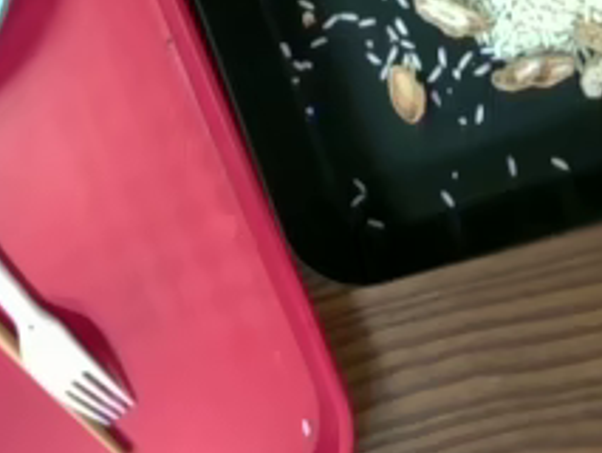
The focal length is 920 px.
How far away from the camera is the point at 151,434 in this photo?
0.378 m

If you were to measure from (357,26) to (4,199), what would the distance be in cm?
16.2

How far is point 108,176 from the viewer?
1.170 feet

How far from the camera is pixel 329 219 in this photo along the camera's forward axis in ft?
1.075

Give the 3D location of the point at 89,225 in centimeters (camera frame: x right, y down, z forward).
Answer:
(-8.5, -0.1, 36.4)

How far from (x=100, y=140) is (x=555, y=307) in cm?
17.8

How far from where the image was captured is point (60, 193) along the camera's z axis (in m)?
0.363

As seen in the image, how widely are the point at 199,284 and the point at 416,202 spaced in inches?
3.56

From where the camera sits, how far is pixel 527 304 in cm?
32.9

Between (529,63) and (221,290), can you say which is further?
(221,290)

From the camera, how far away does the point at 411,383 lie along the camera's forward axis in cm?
34.7

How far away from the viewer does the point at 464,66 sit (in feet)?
1.021

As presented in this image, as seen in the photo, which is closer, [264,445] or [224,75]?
[224,75]

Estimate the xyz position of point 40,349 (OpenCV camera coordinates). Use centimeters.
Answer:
(-10.6, 4.9, 37.5)

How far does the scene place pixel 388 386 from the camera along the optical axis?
0.349 metres

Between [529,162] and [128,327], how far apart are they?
6.60 inches

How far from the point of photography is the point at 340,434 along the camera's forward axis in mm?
341

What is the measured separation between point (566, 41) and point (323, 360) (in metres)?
0.138

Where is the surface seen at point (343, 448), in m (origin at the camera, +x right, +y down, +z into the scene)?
(0.014, 0.078, 0.342)

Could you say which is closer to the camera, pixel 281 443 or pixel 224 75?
pixel 224 75

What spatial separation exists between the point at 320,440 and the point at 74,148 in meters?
0.146
